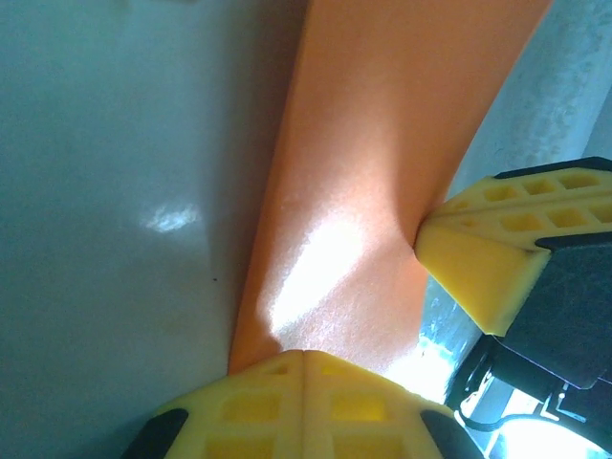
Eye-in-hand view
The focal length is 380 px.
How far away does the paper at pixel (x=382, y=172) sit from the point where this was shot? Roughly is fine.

Roughly 9cm

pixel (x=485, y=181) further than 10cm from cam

Yes

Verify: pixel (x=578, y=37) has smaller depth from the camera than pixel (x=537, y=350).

No

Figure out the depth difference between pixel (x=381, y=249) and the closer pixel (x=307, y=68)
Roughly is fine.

Roughly 5cm

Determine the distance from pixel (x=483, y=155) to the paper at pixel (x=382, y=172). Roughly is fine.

Roughly 9cm

